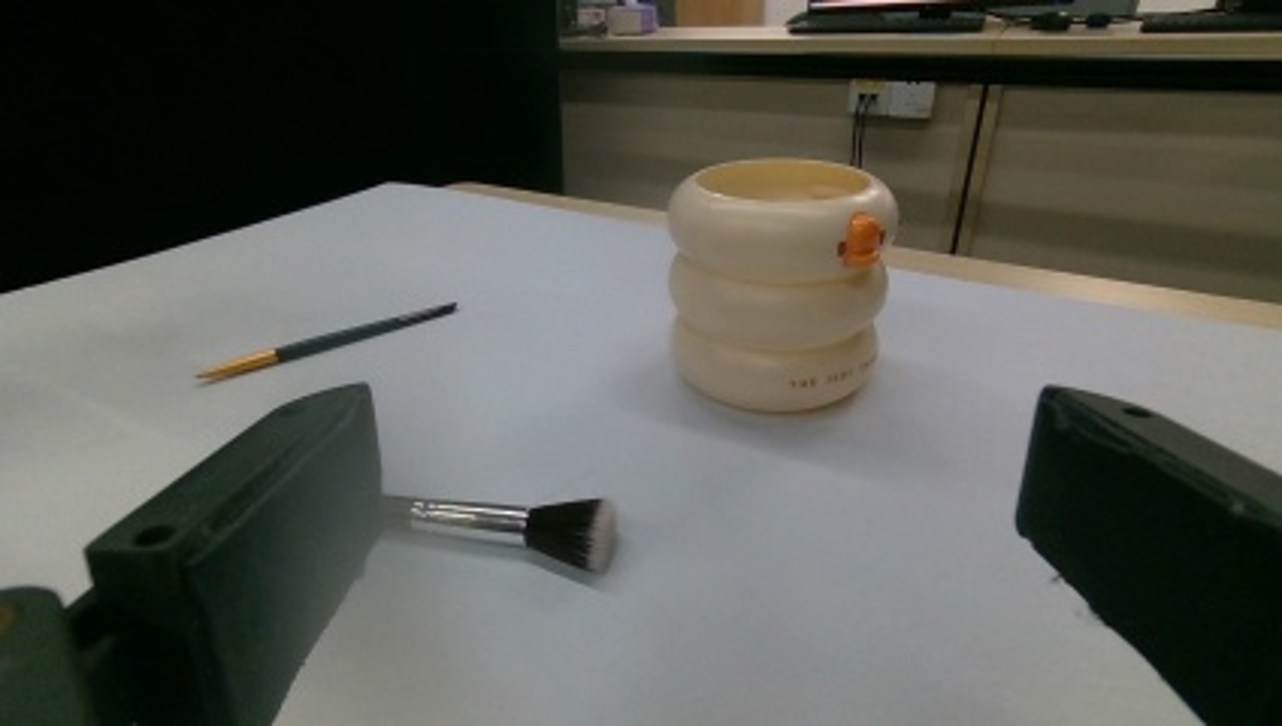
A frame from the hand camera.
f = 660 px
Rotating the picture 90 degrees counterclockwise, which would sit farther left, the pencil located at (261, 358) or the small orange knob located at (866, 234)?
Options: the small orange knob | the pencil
the small orange knob
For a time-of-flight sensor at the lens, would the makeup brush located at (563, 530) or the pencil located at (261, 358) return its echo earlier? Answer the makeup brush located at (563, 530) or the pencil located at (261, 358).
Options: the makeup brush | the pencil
the makeup brush
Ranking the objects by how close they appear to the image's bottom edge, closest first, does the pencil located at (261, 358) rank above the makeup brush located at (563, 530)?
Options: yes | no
no
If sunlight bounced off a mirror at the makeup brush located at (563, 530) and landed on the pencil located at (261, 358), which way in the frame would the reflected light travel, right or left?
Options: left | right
left
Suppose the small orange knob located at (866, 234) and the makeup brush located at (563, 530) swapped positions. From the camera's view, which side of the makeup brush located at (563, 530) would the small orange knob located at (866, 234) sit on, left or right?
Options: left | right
left
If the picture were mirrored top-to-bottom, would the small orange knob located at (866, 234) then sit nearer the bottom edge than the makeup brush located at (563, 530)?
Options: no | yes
yes
